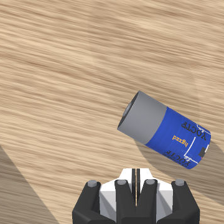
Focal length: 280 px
[request] Give the along-axis distance from the fingertip plane to the battery located at 165,131. Give it in inches.
[reply] About 1.3in.
[request] My camera shows the battery located at 165,131; should I move up or down in this frame to point straight at it?
[reply] Move the hand up.
[request] Align with the battery located at 165,131: left or right?
[reply] Looks like right.
